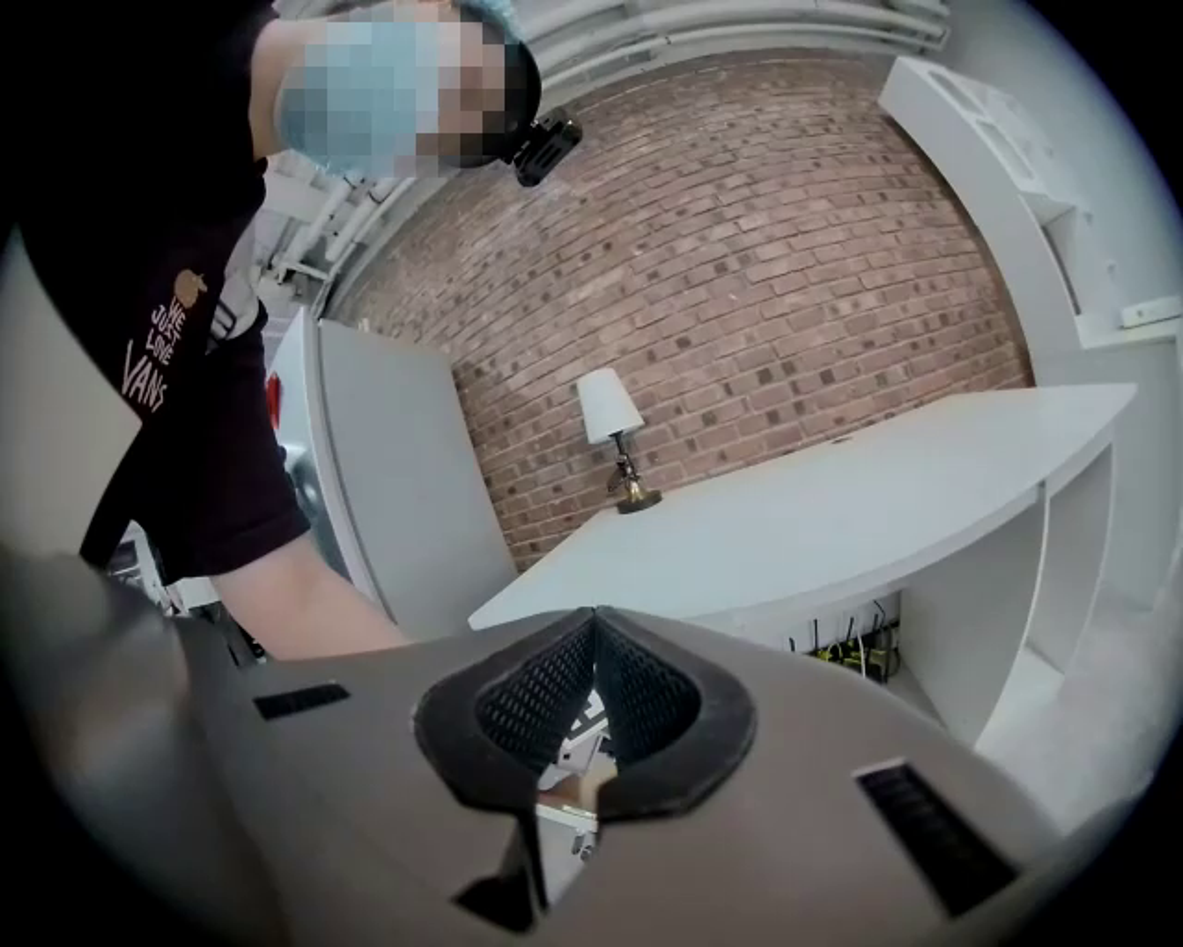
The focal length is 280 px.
What is the depth value of the white shade?
A. 144.2 centimeters
B. 71.2 centimeters
C. 35.2 centimeters
D. 17.4 centimeters
B
What does the white shade measure across?
A. 27.2 centimeters
B. 57.3 centimeters
C. 12.9 centimeters
C
